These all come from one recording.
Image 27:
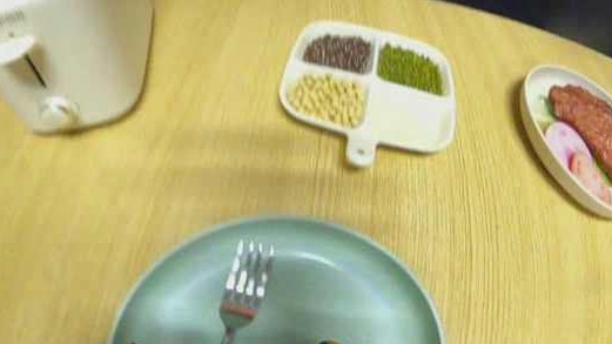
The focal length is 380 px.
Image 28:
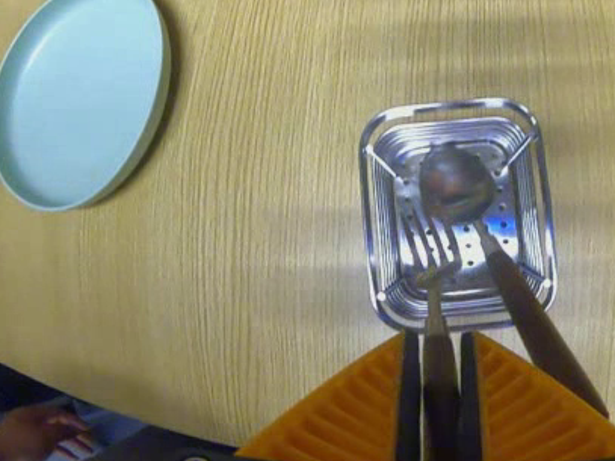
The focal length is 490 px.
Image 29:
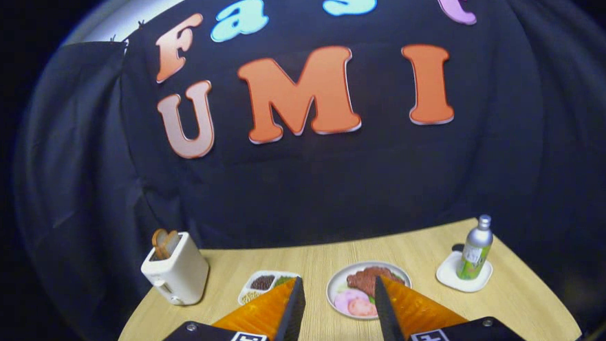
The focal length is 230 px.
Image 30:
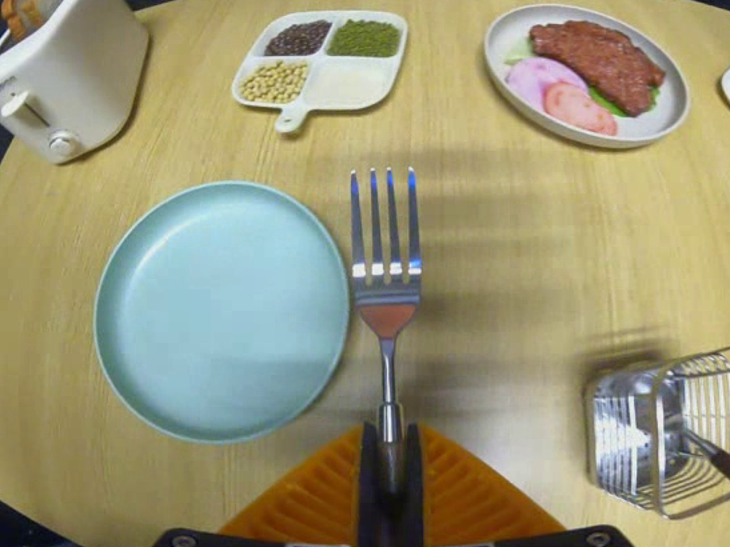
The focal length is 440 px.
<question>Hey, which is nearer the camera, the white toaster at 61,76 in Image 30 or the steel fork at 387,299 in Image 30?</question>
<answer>The steel fork</answer>
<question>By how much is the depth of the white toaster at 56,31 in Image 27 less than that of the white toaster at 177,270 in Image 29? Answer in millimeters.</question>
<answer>247 millimeters</answer>
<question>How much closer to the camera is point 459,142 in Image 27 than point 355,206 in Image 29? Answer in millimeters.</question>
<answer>404 millimeters</answer>
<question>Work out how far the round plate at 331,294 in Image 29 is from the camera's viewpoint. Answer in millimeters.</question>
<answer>440 millimeters</answer>
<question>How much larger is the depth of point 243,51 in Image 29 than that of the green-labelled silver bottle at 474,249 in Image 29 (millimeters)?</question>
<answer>299 millimeters</answer>
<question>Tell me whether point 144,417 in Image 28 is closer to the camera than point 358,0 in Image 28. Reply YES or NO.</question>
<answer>NO</answer>
